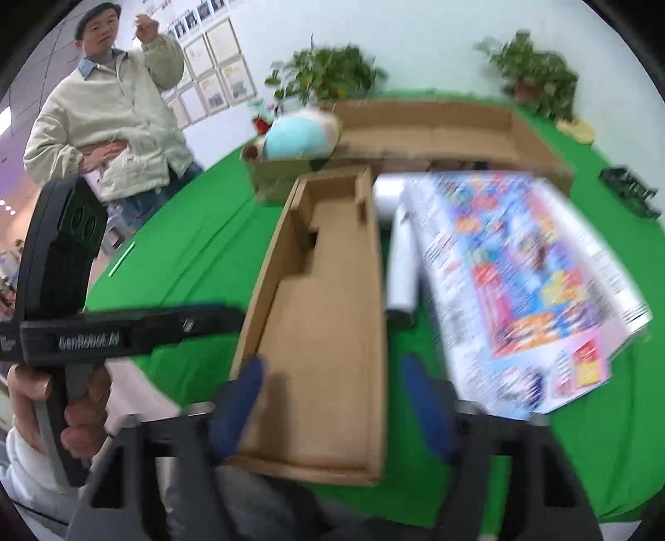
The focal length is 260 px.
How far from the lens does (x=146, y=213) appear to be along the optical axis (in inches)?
29.34

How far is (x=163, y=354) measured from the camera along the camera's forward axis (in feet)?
0.83

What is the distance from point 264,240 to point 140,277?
28.1 centimetres

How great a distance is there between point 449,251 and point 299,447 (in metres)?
0.17

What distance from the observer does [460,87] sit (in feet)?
3.00

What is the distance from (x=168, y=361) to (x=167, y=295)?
0.397 ft

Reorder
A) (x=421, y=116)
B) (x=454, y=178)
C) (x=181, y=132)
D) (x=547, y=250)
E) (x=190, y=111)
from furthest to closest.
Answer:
(x=190, y=111), (x=181, y=132), (x=421, y=116), (x=454, y=178), (x=547, y=250)

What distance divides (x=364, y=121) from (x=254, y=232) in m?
0.45

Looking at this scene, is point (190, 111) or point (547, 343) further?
point (190, 111)

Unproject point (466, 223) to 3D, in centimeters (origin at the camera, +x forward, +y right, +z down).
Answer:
(18.8, 11.3, -5.5)

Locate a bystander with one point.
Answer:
(112,112)

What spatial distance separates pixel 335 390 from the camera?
0.15 metres

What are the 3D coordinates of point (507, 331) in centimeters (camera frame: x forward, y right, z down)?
(13.9, 11.7, 2.9)

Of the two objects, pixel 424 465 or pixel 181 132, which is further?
pixel 181 132

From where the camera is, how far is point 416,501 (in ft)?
0.39

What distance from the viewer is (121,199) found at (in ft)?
2.24

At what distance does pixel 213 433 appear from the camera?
0.07 meters

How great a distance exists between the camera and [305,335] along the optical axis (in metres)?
0.18
